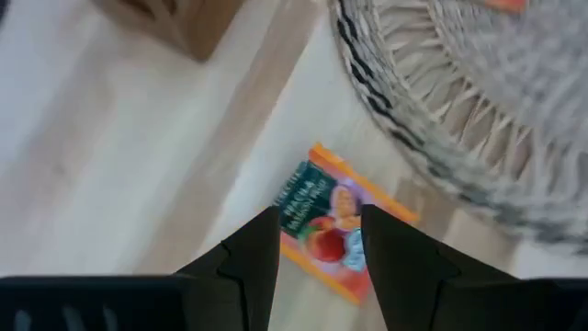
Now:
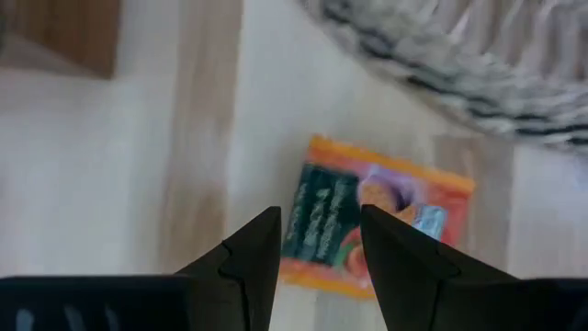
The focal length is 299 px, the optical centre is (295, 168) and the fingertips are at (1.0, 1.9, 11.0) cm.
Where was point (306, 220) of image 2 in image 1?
[290, 198]
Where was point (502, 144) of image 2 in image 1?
[446, 202]
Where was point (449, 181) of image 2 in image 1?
[401, 211]
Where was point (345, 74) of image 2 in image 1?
[354, 114]
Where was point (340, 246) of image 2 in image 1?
[307, 226]
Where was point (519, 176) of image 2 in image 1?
[453, 231]
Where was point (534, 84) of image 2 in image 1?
[481, 167]
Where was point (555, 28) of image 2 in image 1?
[506, 136]
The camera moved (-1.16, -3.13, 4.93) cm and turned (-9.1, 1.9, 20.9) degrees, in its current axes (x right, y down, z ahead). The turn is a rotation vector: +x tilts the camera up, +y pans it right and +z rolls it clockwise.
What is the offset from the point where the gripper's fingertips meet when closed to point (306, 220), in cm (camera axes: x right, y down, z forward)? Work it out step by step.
Same point in image 1: (290, 198)
Lens distortion: small
With the camera's turn undone = (290, 198) rotated by (9.1, -1.9, -20.9) degrees = (283, 153)
Parallax in y = 153 - 220 = -67 px
Pixels from centre = 153 - 168 = -15 px
Depth = (focal length * move down - pixels from centre * move ahead) / parallax = (299 * (-3.13) - (-15) * 4.93) / (-67) = (-935.87 - (-73.95)) / (-67) = -861.92 / (-67) = 12.9 cm
Right of the camera = (x - centre x) * depth / focal length = (306 - 295) * 12.9 / 299 = 0.5 cm
Down from the camera = (y - centre y) * depth / focal length = (220 - 168) * 12.9 / 299 = 2.2 cm
Offset = (right, down, depth) - fingertips = (0.5, 2.2, 12.9) - (1.0, 1.9, 11.0) = (-0.5, 0.3, 1.9) cm
Is that point where the fingertips would close? no
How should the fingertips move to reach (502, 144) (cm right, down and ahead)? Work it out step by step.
Same point in image 1: (446, 202)
Lens distortion: small
With the camera's turn undone = (446, 202) rotated by (9.1, -1.9, -20.9) degrees = (429, 101)
Parallax in x = 429 - 502 = -73 px
Pixels from centre = 429 - 295 = 134 px
Depth = (focal length * move right - pixels from centre * move ahead) / parallax = (299 * (-1.16) - 134 * 4.93) / (-73) = (-346.84 - 660.62) / (-73) = -1007.46 / (-73) = 13.8 cm
Right of the camera = (x - centre x) * depth / focal length = (502 - 295) * 13.8 / 299 = 9.6 cm
Down from the camera = (y - centre y) * depth / focal length = (144 - 168) * 13.8 / 299 = -1.1 cm
Offset = (right, down, depth) - fingertips = (9.6, -1.1, 13.8) - (1.0, 1.9, 11.0) = (8.6, -3.0, 2.8) cm
Is that point where the fingertips would close? no
